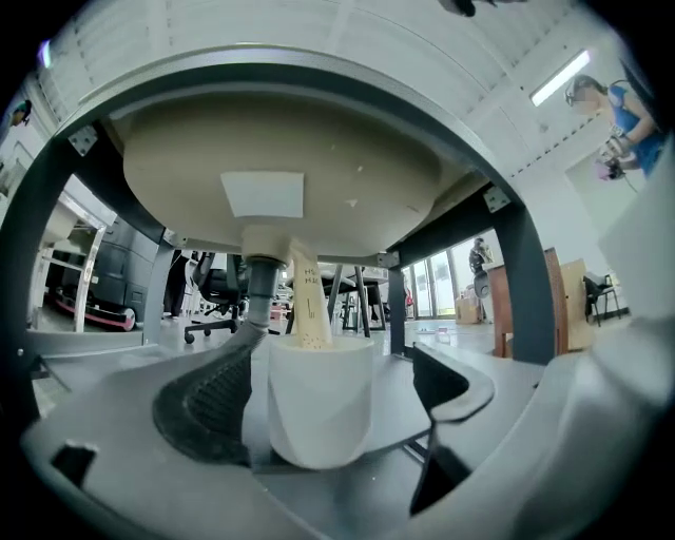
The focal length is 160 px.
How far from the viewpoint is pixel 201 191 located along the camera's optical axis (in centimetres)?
13.5

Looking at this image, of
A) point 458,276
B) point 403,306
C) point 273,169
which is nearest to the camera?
point 273,169

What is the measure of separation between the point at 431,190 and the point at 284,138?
0.180m

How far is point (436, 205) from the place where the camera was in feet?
0.934

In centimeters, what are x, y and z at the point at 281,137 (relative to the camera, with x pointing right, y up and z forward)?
(-4.7, 11.0, 10.6)

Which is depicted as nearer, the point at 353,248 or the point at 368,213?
the point at 368,213

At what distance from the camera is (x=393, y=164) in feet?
0.456

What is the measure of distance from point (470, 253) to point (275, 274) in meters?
3.226

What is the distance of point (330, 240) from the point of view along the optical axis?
0.245m

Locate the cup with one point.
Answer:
(322, 406)

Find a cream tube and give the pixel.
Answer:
(307, 307)

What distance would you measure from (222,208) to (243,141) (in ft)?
0.288

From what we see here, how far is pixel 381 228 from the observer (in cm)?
22.3

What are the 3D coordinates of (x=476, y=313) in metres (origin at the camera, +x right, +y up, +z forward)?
(2.485, -0.793, 2.259)

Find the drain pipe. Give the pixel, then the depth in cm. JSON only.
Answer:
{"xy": [265, 285], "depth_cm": 19.3}

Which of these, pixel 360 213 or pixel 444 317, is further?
pixel 444 317

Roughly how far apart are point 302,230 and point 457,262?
4.815 metres

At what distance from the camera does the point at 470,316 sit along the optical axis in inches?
92.58

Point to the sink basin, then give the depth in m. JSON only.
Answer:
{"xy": [284, 157], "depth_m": 0.121}

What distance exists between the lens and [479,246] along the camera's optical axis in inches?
87.74

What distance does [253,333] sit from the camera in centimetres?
17.3
